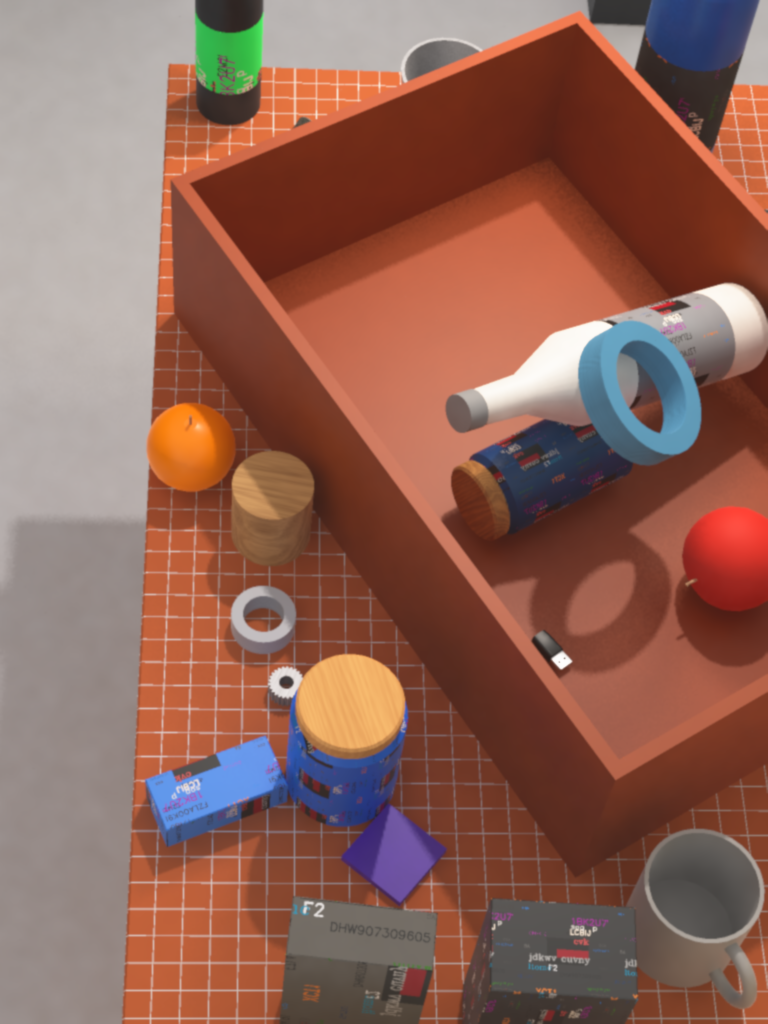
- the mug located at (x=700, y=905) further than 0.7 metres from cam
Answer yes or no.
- yes
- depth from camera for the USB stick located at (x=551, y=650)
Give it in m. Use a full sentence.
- The distance between the lens and the USB stick located at (x=551, y=650) is 1.53 metres.
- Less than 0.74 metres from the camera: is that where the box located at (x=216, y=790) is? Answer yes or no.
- no
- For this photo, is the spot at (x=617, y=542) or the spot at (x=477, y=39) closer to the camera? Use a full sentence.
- From the camera's viewpoint, the closer of the spot at (x=617, y=542) and the spot at (x=477, y=39) is the spot at (x=617, y=542).
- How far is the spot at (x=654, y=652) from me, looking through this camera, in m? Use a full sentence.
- Looking through the camera, the spot at (x=654, y=652) is about 1.55 metres away.
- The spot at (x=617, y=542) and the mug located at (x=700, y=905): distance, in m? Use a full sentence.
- Measured point to point, the spot at (x=617, y=542) and the mug located at (x=700, y=905) are 0.31 metres apart.
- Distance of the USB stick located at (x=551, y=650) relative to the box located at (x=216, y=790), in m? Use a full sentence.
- Measured in 3D, the distance from the box located at (x=216, y=790) to the USB stick located at (x=551, y=650) is 0.29 metres.
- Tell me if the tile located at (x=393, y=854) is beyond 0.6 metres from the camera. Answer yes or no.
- yes
